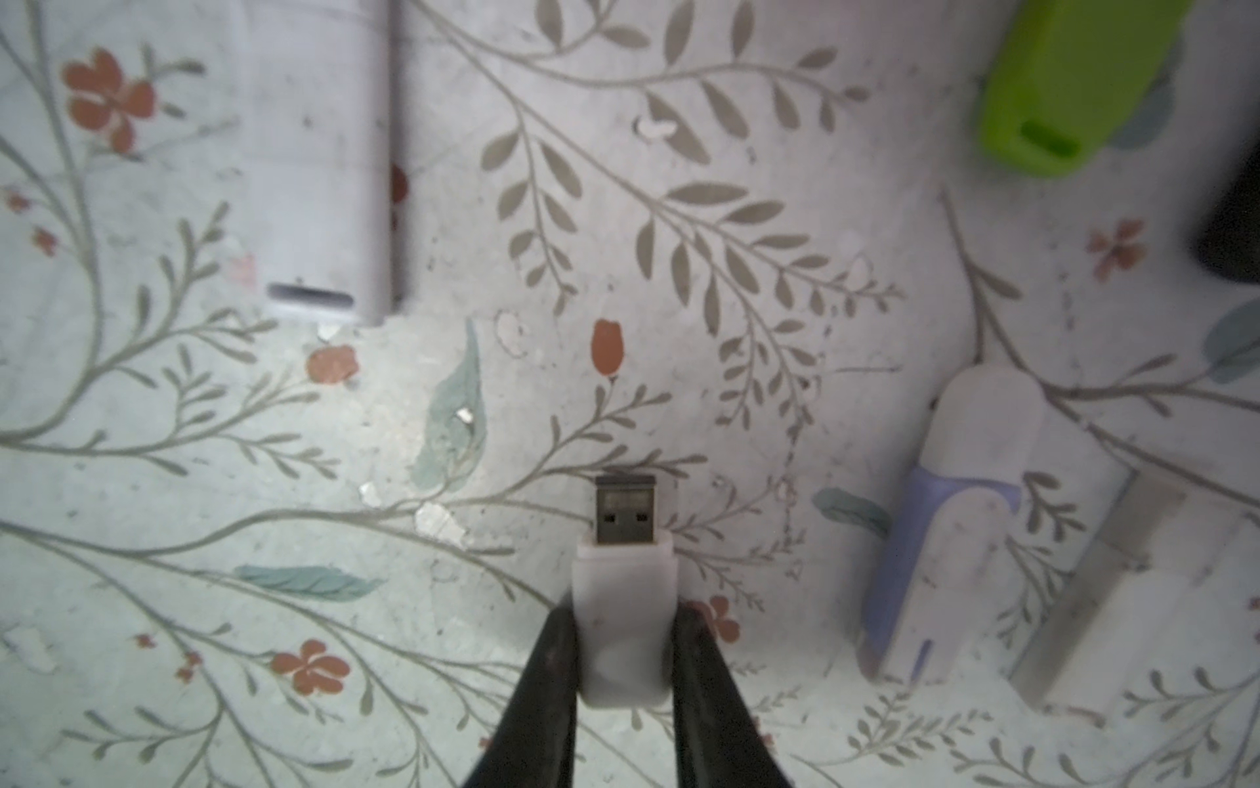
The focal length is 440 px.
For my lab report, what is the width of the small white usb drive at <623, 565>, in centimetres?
2.1 centimetres.
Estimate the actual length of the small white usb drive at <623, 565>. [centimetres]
4.9 centimetres.
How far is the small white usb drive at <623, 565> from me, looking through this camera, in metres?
0.087 metres.
